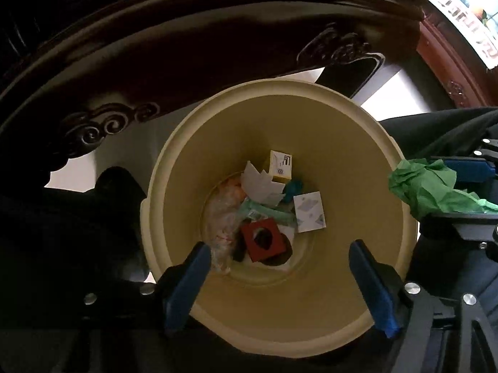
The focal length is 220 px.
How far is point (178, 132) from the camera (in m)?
0.175
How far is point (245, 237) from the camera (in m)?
0.381
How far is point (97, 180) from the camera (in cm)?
34.8
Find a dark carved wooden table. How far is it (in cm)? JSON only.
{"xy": [206, 36], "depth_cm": 14.2}
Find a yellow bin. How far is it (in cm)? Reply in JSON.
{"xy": [351, 148], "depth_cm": 29.0}
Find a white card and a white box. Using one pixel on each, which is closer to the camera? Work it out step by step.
White card: at (310, 212), depth ≈ 42.0 cm
White box: at (281, 164), depth ≈ 36.2 cm
Comparison: 36.2 < 42.0
Answer: white box
